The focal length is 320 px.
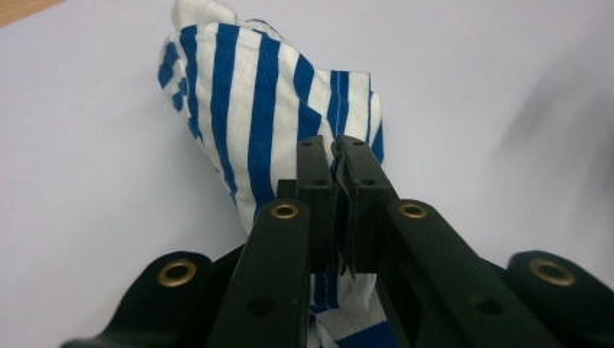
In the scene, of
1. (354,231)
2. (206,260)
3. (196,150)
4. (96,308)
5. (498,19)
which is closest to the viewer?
(206,260)

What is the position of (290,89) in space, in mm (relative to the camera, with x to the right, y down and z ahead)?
(-7, -34, 127)

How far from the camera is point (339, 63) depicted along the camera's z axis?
0.793 feet

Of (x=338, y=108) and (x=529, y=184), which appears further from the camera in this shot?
(x=529, y=184)

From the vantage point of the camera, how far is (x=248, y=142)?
125mm

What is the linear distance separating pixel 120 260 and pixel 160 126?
81mm

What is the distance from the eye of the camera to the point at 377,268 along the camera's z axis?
8.8 cm

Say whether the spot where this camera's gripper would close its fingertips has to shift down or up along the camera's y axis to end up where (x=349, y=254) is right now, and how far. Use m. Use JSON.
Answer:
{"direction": "down", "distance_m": 0.021}

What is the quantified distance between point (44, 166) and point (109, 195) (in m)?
0.040

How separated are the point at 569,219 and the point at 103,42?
0.342 metres

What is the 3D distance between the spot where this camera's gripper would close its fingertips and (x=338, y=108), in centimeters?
5.2

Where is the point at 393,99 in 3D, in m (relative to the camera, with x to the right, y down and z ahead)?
(0.064, -0.056, 0.235)

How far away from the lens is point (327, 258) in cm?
8.8

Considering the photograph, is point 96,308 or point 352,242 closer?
point 352,242

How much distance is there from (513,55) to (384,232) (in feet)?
0.934

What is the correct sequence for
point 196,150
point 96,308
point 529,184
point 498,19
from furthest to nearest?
1. point 498,19
2. point 529,184
3. point 196,150
4. point 96,308

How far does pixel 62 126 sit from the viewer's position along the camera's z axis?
0.602 feet

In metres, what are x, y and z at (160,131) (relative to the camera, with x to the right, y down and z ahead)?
(-0.090, -0.026, 0.193)

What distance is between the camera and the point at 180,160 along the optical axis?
18.6cm

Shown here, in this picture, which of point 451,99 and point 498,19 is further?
point 498,19

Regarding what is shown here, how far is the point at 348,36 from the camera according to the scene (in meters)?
0.256

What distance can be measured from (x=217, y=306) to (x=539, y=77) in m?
0.321

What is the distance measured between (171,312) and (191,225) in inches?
4.93

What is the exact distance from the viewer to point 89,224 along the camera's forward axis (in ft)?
0.532

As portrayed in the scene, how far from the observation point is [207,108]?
0.403 ft

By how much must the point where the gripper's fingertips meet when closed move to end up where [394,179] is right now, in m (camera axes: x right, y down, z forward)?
(0.047, 0.001, 0.093)

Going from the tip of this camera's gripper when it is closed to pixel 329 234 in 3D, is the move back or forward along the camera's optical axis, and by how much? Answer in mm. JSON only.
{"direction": "back", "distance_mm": 25}
